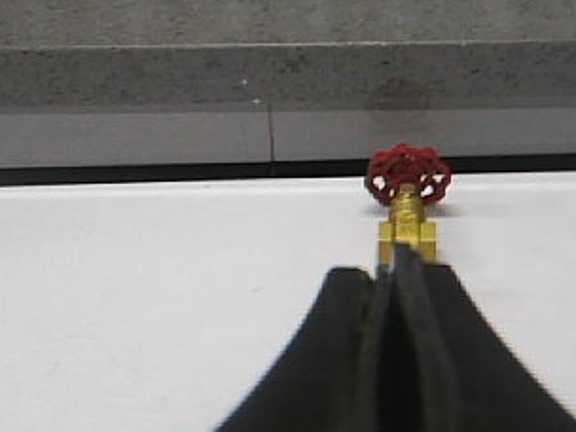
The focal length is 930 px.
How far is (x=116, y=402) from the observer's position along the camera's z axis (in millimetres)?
451

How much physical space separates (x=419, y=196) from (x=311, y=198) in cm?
7.3

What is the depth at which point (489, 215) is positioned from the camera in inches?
21.91

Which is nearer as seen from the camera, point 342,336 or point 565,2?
point 342,336

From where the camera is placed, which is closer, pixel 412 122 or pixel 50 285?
pixel 50 285

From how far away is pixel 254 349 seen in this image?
18.63 inches

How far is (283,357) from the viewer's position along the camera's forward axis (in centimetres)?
9.8

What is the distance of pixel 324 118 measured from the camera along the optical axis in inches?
23.10

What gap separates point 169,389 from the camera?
45.5cm

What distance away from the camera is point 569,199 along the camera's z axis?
56.4 cm

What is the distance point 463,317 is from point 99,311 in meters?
0.421

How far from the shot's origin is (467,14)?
1.931 feet

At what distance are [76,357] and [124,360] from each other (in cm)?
2.4

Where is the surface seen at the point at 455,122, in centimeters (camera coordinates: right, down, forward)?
(10.6, -5.9, 58.3)

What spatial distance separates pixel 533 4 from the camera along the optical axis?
1.955 ft

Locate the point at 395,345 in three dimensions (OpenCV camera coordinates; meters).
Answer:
(0.013, 0.016, 0.115)

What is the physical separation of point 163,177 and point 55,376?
0.184 meters

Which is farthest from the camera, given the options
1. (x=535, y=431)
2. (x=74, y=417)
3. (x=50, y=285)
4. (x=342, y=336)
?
(x=50, y=285)

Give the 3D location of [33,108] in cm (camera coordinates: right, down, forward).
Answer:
(-15.7, -6.7, 59.3)

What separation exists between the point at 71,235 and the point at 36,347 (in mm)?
98

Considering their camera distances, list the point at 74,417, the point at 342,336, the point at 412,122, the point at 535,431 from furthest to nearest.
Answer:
the point at 412,122, the point at 74,417, the point at 342,336, the point at 535,431

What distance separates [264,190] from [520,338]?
20.1cm
